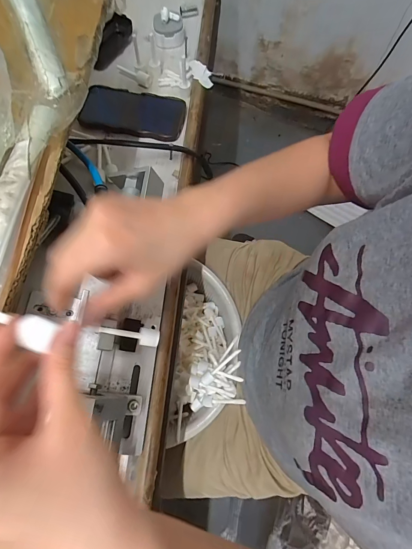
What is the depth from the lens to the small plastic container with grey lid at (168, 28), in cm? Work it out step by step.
Edges: (165, 6), (165, 49)
True size parallel to the image plane ≈ 7.7 cm
Size in the image = 49 - 6 = 43 px
Focal length ≈ 290 px
Distance from the camera = focal length × true size / size in the image = 290 × 7.7 / 43 = 51.9 cm
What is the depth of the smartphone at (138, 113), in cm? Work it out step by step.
Edges: (83, 106), (184, 122)
True size parallel to the image plane ≈ 16.6 cm
Size in the image = √((184 - 83)² + (122 - 106)²) = 102 px
Distance from the camera = focal length × true size / size in the image = 290 × 16.6 / 102 = 47.2 cm
